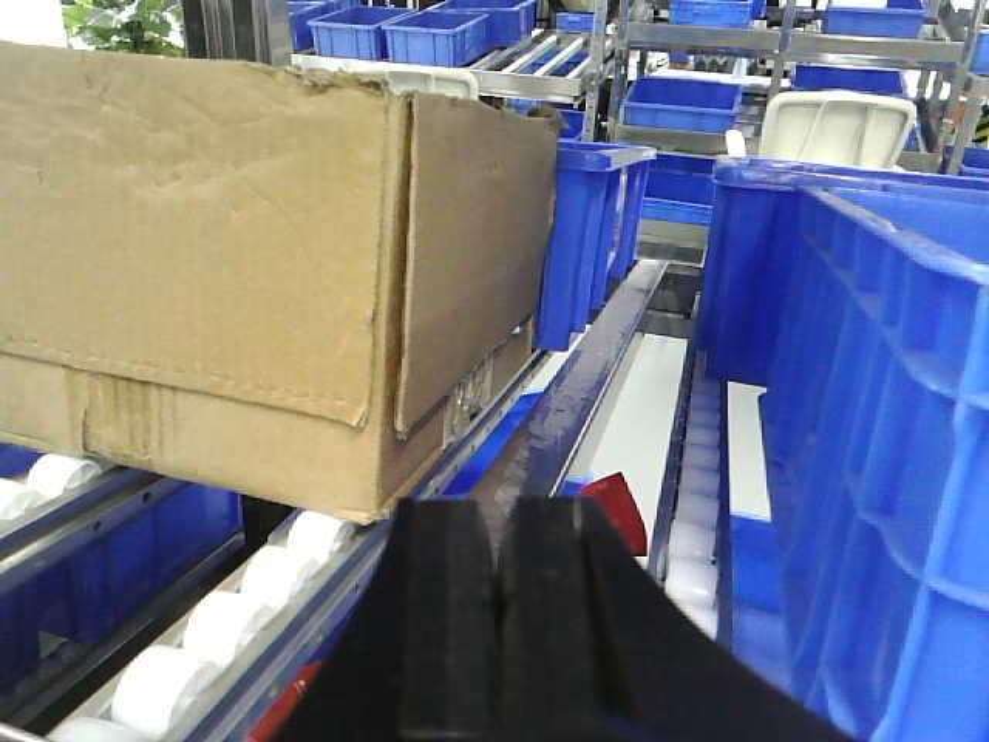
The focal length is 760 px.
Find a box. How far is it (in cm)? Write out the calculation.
Position in the image: (231, 263)
Edges: (236, 489), (283, 68)
Size in pixels = √((283 − 236)² + (489 − 68)²) = 424 px
Real size ≈ 19.7 cm
Distance = focal length × real size / size in pixels = 760 × 19.7 / 424 = 35.3 cm
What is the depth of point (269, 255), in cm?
32.6
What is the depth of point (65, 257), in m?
0.349
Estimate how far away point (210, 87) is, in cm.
31.0
